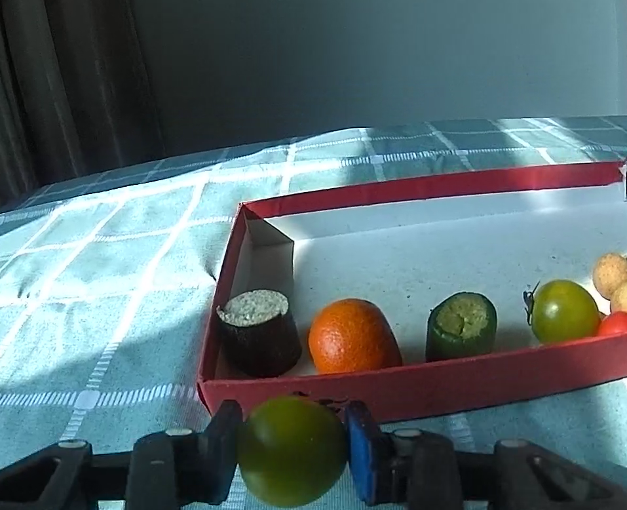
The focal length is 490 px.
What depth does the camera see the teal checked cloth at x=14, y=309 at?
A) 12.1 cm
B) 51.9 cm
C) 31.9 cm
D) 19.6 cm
C
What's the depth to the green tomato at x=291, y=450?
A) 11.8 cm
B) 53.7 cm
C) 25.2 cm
A
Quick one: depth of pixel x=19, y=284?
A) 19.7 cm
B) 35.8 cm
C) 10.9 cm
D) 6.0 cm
B
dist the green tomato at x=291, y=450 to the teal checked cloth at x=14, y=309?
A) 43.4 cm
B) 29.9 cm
B
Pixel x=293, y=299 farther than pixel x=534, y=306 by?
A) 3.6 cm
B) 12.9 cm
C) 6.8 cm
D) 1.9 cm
C
